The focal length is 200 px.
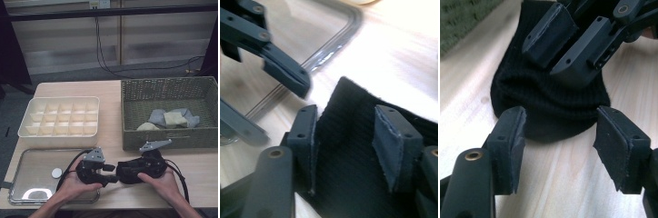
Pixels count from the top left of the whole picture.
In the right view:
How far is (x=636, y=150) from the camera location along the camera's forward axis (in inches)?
2.79

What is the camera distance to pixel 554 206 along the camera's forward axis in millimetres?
118

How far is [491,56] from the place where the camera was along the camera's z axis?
16.8 centimetres

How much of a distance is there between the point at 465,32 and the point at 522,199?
0.477ft

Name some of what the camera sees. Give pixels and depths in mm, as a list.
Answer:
- black knitted cloth (549, 104): 122 mm

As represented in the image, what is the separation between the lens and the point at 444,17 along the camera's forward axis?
0.460 feet

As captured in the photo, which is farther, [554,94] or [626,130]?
[554,94]

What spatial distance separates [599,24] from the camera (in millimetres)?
108

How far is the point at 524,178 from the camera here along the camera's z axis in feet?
0.403

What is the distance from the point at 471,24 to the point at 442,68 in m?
0.052

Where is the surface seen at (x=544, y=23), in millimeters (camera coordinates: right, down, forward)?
(-3, -55, 126)

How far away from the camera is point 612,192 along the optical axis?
132mm

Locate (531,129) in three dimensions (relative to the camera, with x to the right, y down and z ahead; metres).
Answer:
(-0.011, 0.013, 0.124)

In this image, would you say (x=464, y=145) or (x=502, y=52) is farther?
(x=502, y=52)

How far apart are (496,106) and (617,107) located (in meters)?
0.104

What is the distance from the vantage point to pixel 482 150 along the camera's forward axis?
0.226ft

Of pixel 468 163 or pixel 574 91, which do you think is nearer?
pixel 468 163

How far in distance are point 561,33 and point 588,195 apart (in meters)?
0.108
